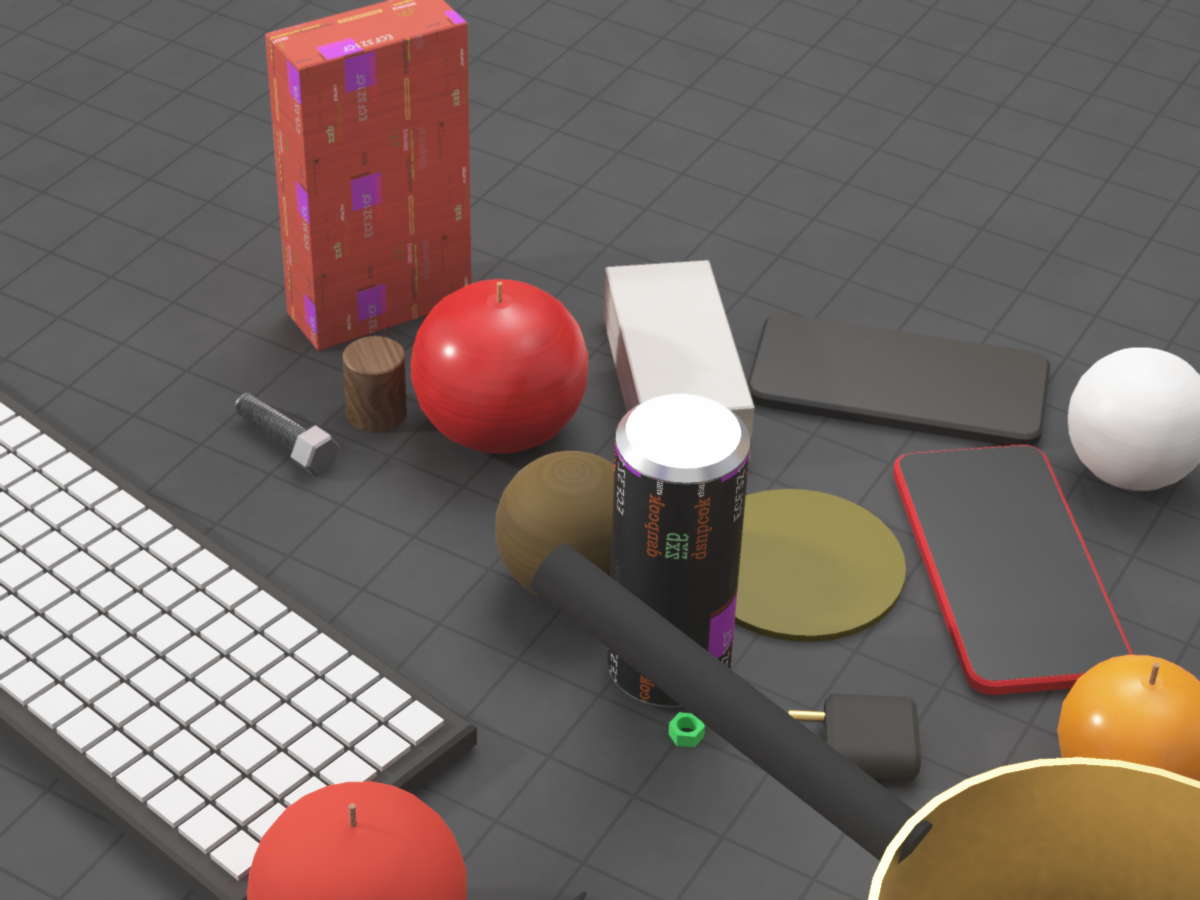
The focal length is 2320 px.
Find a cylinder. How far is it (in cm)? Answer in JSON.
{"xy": [375, 383], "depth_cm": 109.2}
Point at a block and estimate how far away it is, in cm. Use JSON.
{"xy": [673, 336], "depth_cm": 111.9}
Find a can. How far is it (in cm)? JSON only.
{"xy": [679, 522], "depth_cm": 90.6}
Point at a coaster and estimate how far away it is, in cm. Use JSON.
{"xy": [814, 567], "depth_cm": 104.2}
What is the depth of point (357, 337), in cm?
116.7
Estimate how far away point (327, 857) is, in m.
0.822
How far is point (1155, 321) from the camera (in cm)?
119.5
